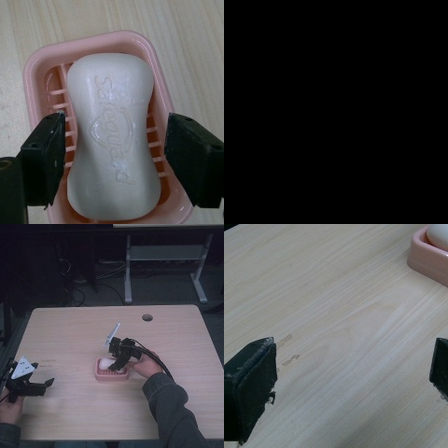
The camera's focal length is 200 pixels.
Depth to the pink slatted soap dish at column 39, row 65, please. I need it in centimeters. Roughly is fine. About 12 centimetres.
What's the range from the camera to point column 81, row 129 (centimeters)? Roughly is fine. The depth is 9 centimetres.
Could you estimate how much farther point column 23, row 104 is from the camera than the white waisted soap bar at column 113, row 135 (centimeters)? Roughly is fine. My estimate is 6 centimetres.
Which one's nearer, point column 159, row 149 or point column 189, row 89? It looks like point column 159, row 149 is nearer.
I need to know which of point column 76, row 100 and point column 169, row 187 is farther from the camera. Point column 169, row 187 is further.
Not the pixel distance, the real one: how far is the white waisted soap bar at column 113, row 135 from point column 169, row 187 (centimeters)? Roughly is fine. Around 6 centimetres.
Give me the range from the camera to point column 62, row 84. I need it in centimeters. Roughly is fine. Approximately 13 centimetres.
